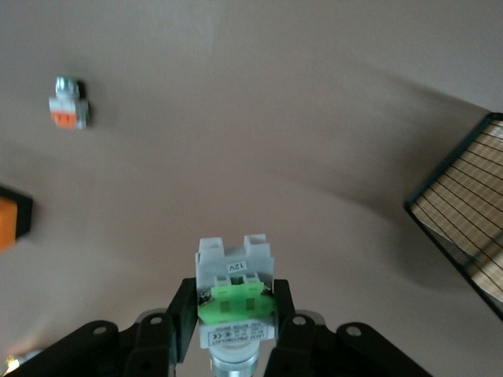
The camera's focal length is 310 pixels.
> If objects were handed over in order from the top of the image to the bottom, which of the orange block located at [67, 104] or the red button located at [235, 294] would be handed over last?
The red button.
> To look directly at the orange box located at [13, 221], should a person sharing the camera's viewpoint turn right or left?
Left.
